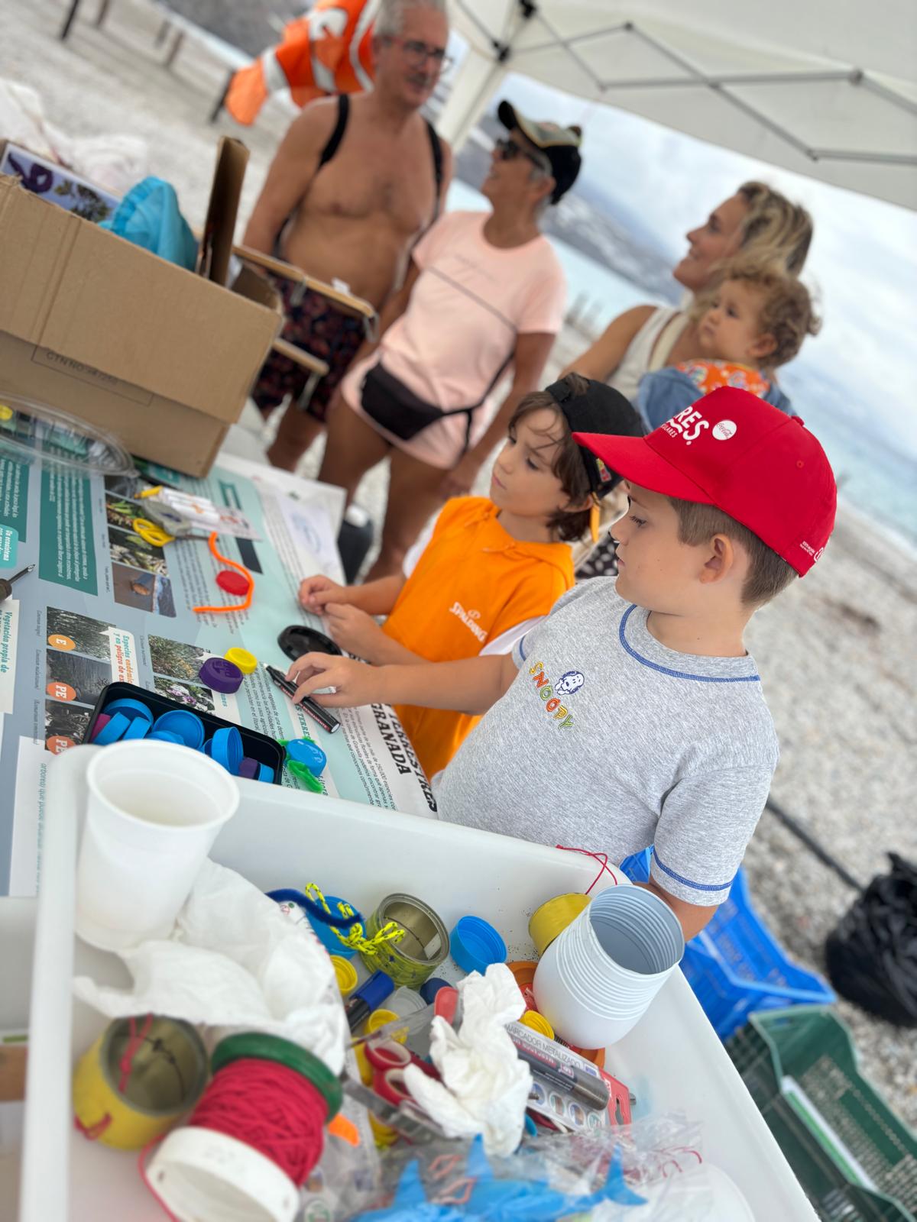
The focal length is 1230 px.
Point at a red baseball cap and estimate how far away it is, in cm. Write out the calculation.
Location: (737, 470)
Edge pixels: (576, 433), (835, 506)
Size in pixels = sqrt((835 - 576)^2 + (506 - 433)^2) = 269 px
Actual size: about 21.2 cm
Distance = focal length * actual size / size in pixels = 1230 * 21.2 / 269 = 96.9 cm
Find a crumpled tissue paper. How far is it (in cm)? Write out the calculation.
Location: (232, 969)
Edge pixels: (79, 977), (340, 996)
Size in pixels = sqrt((340 - 79)^2 + (996 - 977)^2) = 262 px
Actual size: about 14.2 cm
Distance = focal length * actual size / size in pixels = 1230 * 14.2 / 262 = 66.7 cm
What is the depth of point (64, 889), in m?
0.665
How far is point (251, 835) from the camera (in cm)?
80.3
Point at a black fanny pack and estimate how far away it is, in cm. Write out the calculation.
Location: (409, 405)
Edge pixels: (361, 402), (478, 407)
Size in pixels = sqrt((478 - 361)^2 + (407 - 402)^2) = 117 px
Actual size: about 19.7 cm
Distance = focal length * actual size / size in pixels = 1230 * 19.7 / 117 = 207.1 cm
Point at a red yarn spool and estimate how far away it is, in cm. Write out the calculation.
Location: (267, 1113)
Edge pixels: (212, 1081), (322, 1146)
Size in pixels = sqrt((322 - 212)^2 + (1146 - 1081)^2) = 128 px
Actual size: about 6.2 cm
Distance = focal length * actual size / size in pixels = 1230 * 6.2 / 128 = 59.6 cm
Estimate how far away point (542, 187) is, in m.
1.885
